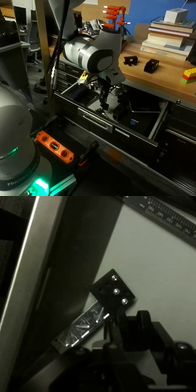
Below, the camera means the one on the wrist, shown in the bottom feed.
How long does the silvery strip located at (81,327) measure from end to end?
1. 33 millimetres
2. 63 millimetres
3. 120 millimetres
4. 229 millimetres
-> 2
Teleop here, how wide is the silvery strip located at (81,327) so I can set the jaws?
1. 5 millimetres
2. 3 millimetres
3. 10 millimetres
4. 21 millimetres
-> 4
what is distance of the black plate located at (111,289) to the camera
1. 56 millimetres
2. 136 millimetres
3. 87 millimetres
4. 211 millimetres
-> 4
